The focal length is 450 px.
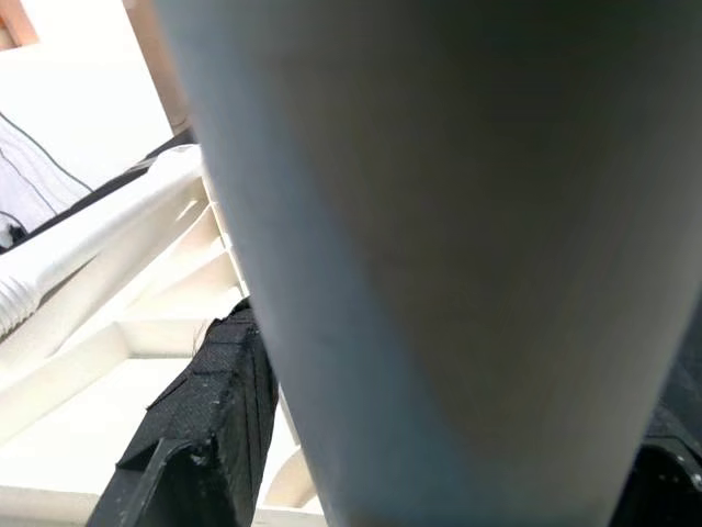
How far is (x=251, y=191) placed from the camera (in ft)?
0.174

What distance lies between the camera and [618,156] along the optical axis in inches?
1.68

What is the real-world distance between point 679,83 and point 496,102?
0.058 feet

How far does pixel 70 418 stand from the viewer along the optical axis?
11.40 inches

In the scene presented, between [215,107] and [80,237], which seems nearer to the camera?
[215,107]

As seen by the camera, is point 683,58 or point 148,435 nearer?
point 683,58

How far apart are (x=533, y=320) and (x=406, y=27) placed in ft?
0.111

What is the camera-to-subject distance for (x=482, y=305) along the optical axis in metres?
0.050

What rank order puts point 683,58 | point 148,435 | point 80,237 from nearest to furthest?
1. point 683,58
2. point 148,435
3. point 80,237

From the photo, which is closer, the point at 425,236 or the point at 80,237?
the point at 425,236

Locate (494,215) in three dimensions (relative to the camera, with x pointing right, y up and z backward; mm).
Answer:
(15, 4, -45)

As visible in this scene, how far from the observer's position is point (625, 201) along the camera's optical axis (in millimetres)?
45

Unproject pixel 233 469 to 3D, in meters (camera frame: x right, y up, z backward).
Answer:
(-0.018, -0.032, -0.066)

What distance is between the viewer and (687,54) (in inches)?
1.60

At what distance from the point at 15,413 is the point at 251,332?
315mm

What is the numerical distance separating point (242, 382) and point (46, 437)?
28.7 cm

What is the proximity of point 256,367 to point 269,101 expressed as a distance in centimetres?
4.8

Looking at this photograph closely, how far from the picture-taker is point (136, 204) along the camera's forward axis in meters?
0.451

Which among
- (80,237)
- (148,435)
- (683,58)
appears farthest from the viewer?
(80,237)

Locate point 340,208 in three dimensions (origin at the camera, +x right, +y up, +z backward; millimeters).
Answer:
(-1, 5, -48)

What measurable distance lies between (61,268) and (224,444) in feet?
1.277

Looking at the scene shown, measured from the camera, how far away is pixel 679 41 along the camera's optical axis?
40 mm

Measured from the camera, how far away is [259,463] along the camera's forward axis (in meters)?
0.077
